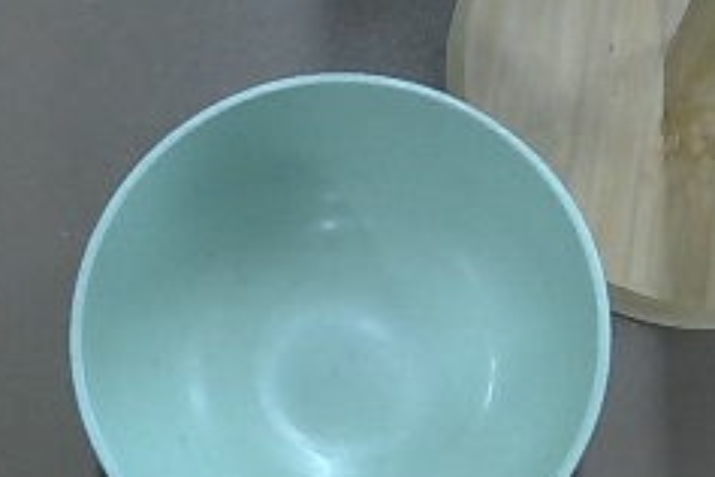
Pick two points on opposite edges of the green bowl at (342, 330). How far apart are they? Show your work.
True size: about 13.3 cm
Opposite edges: (70, 339), (607, 339)
Size in pixels = 607 - 70 = 537 px
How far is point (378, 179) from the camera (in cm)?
38.2
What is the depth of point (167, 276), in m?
0.373
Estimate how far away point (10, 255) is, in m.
0.410
